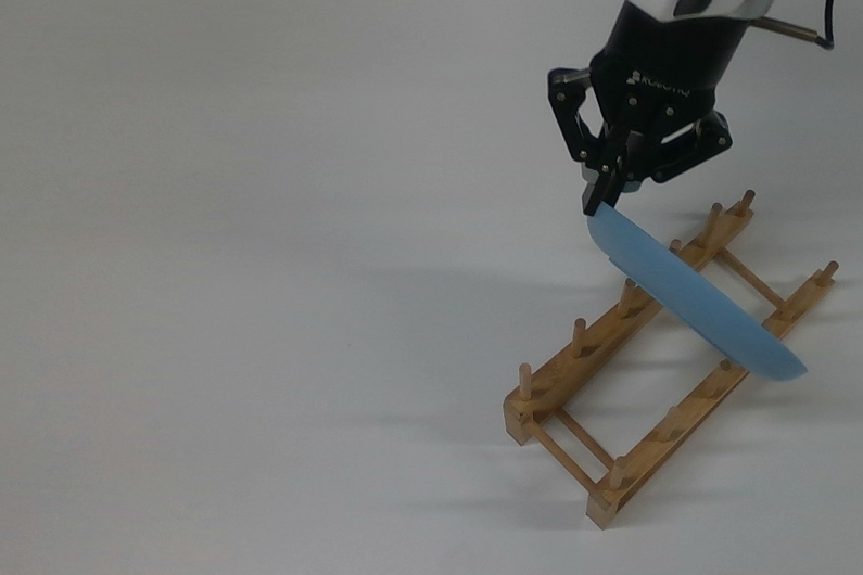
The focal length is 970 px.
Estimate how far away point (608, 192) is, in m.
0.657
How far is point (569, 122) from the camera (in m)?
0.614
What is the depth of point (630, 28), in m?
0.567
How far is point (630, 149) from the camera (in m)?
0.653
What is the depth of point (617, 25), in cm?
58.1
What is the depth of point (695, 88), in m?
0.577
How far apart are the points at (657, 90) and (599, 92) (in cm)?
3.6
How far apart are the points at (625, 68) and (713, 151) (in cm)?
8.6
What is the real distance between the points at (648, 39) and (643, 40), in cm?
0.4
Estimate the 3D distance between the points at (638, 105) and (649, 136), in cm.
2.6
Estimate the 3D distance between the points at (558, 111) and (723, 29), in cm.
11.8
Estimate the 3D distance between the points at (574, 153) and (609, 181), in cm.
4.4
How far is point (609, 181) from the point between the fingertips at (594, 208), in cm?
2.4
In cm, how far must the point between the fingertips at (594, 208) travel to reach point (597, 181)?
3.1
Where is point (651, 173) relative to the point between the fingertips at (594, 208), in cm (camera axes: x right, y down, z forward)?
3.7, -2.3, -3.3
